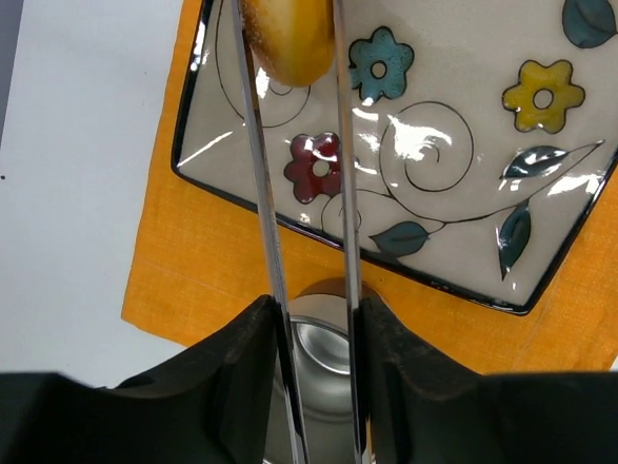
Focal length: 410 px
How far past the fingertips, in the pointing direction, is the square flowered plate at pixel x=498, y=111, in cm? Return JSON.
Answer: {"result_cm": 9.6}
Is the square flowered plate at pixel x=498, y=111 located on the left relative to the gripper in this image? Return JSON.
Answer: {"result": false}
